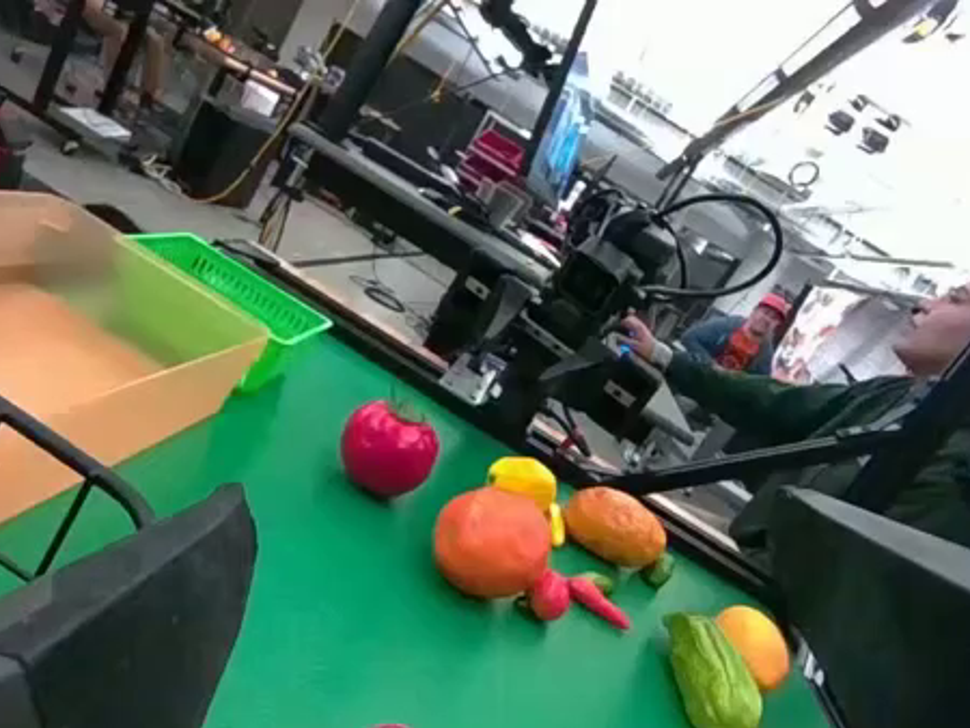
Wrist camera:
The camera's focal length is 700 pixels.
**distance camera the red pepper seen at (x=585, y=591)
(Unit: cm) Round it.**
54

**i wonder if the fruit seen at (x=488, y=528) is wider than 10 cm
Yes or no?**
No.

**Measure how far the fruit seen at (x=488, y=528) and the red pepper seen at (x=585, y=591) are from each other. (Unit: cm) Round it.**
14

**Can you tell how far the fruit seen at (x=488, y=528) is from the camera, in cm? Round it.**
44

